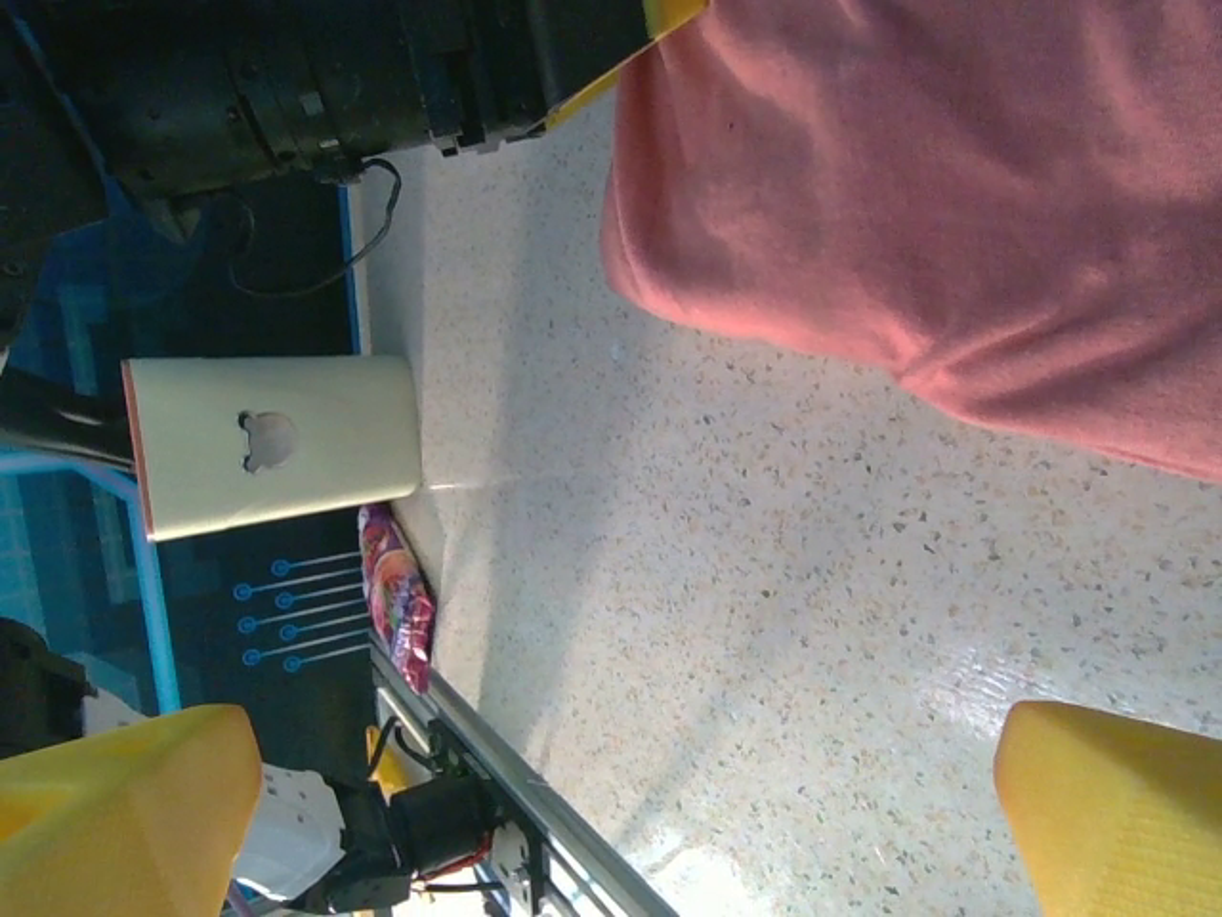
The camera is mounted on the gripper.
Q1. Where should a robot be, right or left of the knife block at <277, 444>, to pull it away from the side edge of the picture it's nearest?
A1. right

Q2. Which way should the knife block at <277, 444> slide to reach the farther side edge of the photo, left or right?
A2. right

